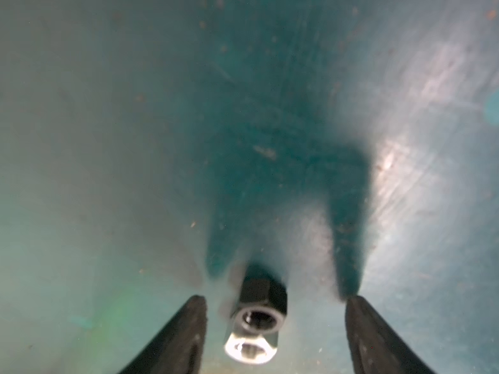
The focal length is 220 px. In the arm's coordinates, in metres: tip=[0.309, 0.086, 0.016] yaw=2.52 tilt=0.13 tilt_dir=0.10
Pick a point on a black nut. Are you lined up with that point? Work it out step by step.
Black nut: at (262, 292)
Where the gripper would land: (269, 311)
Offset right in the image ≈ -0.003 m
Offset up in the image ≈ 0.013 m
Image right, in the arm's axes = (cos(yaw), sin(yaw)) = (cos(2.52), sin(2.52)) = (-0.813, 0.582)
Image up, in the arm's axes = (-sin(yaw), cos(yaw)) = (-0.582, -0.813)
Move = offset right * image right + offset up * image up = -0.003 * (-0.813, 0.582) + 0.013 * (-0.582, -0.813) = (-0.005, -0.012) m
Goal = tip + move = (0.309, 0.086) + (-0.005, -0.012) = (0.304, 0.074) m
Length of the move = sqrt((-0.005)^2 + (-0.012)^2) = 0.013 m
Lined up (within 0.02 m)? 0.013 < 0.02, so yes
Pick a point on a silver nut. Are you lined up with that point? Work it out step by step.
Silver nut: at (251, 348)
Where the gripper would land: (269, 311)
Offset right in the image ≈ -0.008 m
Offset up in the image ≈ -0.022 m
Image right, in the arm's axes = (cos(yaw), sin(yaw)) = (cos(2.52), sin(2.52)) = (-0.813, 0.582)
Image up, in the arm's axes = (-sin(yaw), cos(yaw)) = (-0.582, -0.813)
Move = offset right * image right + offset up * image up = -0.008 * (-0.813, 0.582) + (-0.022) * (-0.582, -0.813) = (0.019, 0.013) m
Goal = tip + move = (0.309, 0.086) + (0.019, 0.013) = (0.328, 0.099) m
Length of the move = sqrt(0.019^2 + 0.013^2) = 0.023 m
Lined up (within 0.02 m)? 0.023 >= 0.02, so no
